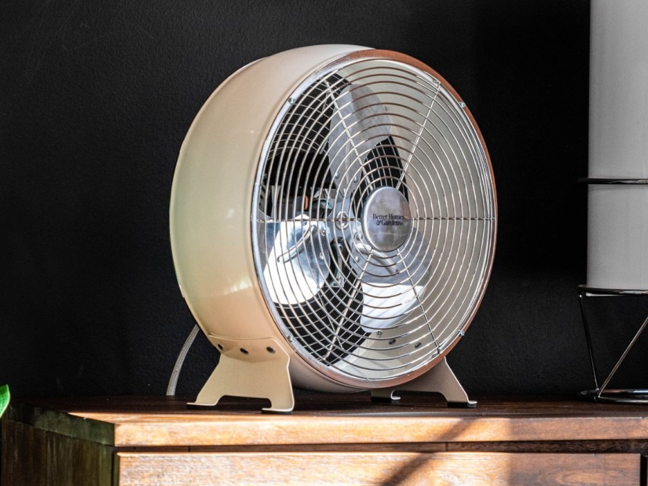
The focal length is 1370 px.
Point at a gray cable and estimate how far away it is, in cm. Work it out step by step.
Location: (181, 361)
Endpoints: (167, 396), (196, 324)
Size in pixels = √((196 - 167)² + (396 - 324)²) = 78 px
Real size ≈ 6.3 cm
Depth = focal length · real size / size in pixels = 1370 · 6.3 / 78 = 110.7 cm
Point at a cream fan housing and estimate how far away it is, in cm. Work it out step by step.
Location: (332, 224)
Endpoints: (320, 389), (346, 45)
Size in pixels = √((346 - 320)² + (389 - 45)²) = 345 px
Real size ≈ 24.9 cm
Depth = focal length · real size / size in pixels = 1370 · 24.9 / 345 = 98.9 cm
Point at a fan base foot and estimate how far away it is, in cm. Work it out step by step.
Location: (249, 374)
Endpoints: (213, 371), (290, 379)
Size in pixels = √((290 - 213)² + (379 - 371)²) = 77 px
Real size ≈ 5.4 cm
Depth = focal length · real size / size in pixels = 1370 · 5.4 / 77 = 96.1 cm
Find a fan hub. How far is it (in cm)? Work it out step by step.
Location: (386, 219)
Endpoints: (386, 187), (386, 251)
Size in pixels = 251 - 187 = 64 px
Real size ≈ 4.6 cm
Depth = focal length · real size / size in pixels = 1370 · 4.6 / 64 = 98.5 cm
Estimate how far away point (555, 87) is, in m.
1.27
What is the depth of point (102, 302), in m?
1.12
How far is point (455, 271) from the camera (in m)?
1.08
